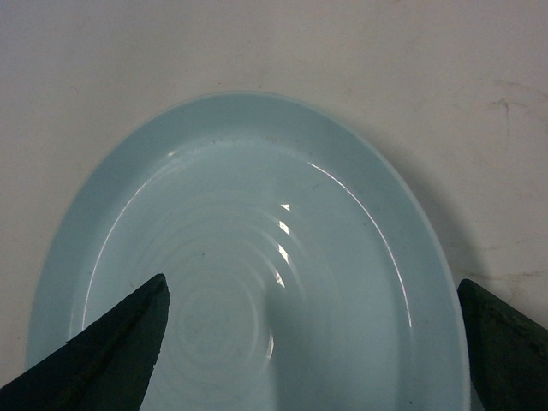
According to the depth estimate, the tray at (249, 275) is 130 mm from the camera.
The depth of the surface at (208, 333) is 135 mm.
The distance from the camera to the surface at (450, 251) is 106 mm.
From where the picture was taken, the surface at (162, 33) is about 189 mm away.
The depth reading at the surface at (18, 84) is 252 mm.
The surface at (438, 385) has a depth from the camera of 90 mm.
